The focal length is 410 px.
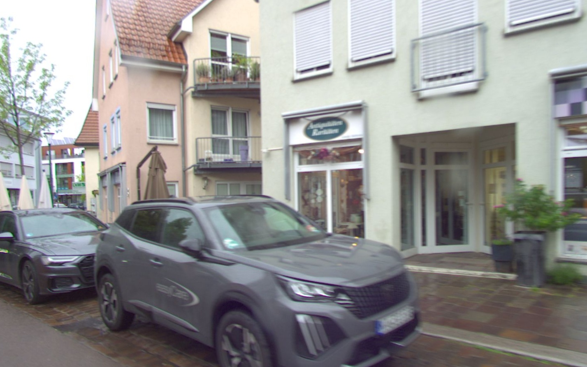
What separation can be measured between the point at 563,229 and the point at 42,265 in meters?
7.82

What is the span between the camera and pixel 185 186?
51.1 ft

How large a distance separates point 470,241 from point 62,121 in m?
11.5

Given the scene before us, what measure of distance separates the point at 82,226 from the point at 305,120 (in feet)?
17.2

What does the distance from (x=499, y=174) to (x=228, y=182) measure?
9.73 m

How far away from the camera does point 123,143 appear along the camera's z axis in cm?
1542

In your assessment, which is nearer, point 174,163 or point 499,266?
point 499,266

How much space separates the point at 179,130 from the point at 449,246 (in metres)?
10.8

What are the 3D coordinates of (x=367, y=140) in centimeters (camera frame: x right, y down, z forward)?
(138, -78, 769)

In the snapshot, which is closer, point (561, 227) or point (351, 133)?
point (561, 227)

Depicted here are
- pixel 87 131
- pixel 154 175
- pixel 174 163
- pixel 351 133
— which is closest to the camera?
pixel 351 133

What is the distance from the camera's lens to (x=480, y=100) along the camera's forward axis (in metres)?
6.54

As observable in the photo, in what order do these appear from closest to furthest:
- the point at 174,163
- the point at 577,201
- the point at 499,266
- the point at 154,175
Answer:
the point at 577,201
the point at 499,266
the point at 154,175
the point at 174,163

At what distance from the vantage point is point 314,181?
8790mm

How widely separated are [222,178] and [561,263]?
12.0 metres

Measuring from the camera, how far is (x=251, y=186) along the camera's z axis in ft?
54.3

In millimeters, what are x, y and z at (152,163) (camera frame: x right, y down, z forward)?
(-5083, -685, 15085)

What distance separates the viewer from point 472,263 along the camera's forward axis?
7.41 m

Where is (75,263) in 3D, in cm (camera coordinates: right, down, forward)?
(-338, 120, 643)

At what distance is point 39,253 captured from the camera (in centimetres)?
641

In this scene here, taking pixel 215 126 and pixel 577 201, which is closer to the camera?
pixel 577 201

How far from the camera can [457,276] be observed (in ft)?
29.0

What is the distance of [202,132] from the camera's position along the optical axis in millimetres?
15393
